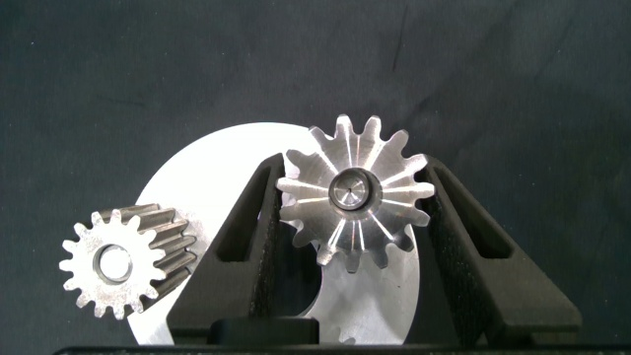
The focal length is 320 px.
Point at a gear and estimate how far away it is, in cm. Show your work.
Pixel: (356, 190)
Edge pixels: (343, 116), (365, 251)
Apparent span = sqrt((365 - 343)**2 + (251 - 116)**2) = 137 px
Real span ~ 4.2 cm
Depth = focal length * real span / apparent span = 320 * 4.2 / 137 = 9.8 cm
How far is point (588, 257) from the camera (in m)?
0.145
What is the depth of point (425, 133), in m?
0.147
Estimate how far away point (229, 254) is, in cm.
8.1
